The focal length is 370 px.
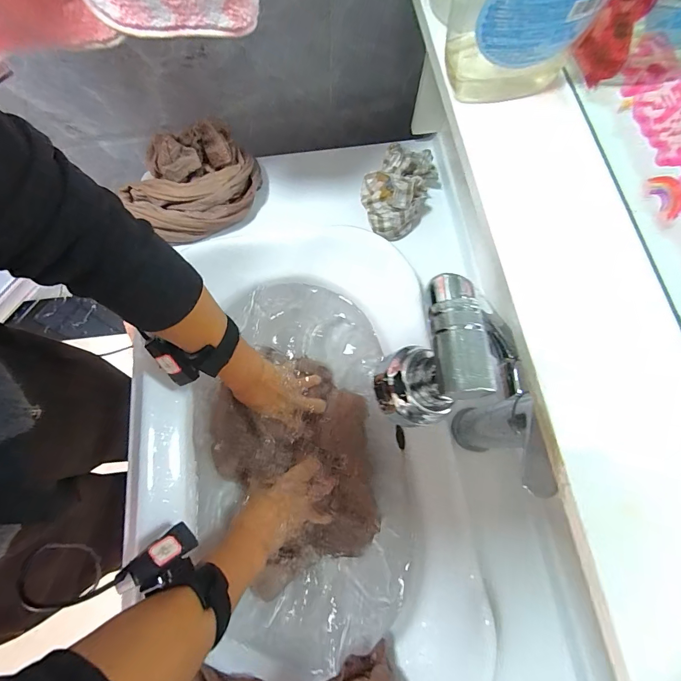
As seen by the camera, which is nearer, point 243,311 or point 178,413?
point 178,413

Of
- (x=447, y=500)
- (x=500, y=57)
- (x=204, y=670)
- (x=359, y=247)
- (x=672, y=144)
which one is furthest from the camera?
(x=359, y=247)

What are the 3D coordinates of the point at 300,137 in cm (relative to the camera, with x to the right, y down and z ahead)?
(-7.0, -33.7, 59.7)

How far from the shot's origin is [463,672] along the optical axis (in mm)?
367

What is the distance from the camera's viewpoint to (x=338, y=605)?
0.437 metres

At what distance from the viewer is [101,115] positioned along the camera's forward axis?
51.3cm

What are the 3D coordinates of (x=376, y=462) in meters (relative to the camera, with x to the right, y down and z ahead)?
(0.042, 0.154, 0.477)

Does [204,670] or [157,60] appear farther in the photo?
[157,60]

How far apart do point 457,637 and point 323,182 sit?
0.590 m

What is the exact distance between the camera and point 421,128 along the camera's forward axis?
1.824 feet

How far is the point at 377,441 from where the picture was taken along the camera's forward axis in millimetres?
482

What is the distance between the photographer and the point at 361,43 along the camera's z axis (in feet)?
1.648

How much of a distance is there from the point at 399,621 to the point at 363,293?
381 mm

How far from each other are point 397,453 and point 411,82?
54.4 cm

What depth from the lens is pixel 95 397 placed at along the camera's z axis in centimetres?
53.0

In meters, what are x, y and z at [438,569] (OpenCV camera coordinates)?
(0.106, 0.253, 0.426)

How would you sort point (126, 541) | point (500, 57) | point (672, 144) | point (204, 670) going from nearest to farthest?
point (672, 144) < point (500, 57) < point (204, 670) < point (126, 541)

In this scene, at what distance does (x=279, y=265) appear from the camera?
50.9 centimetres

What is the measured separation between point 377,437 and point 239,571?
21.6 centimetres

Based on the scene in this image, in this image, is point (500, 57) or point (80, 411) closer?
point (500, 57)

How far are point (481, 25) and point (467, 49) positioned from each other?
5.2cm

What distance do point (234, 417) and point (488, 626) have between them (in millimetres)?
347

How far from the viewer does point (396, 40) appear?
0.504 meters
